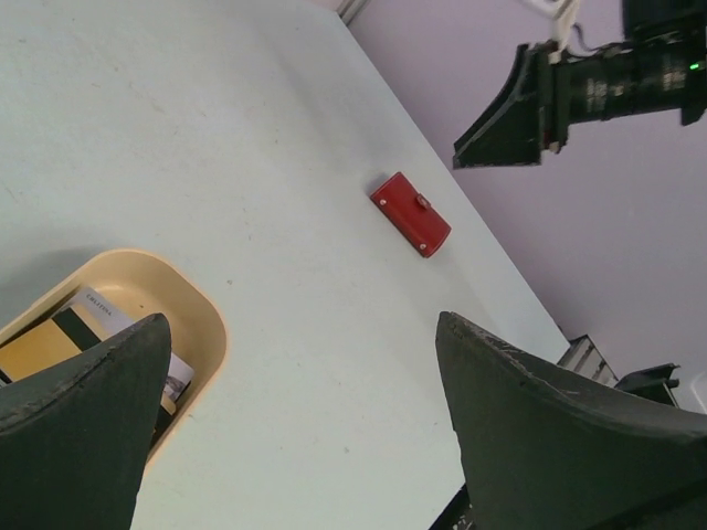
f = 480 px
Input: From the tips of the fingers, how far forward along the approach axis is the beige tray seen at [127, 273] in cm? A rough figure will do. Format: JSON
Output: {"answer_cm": 11}
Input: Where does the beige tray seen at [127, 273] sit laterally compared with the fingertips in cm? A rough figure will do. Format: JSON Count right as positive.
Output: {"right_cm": -12}
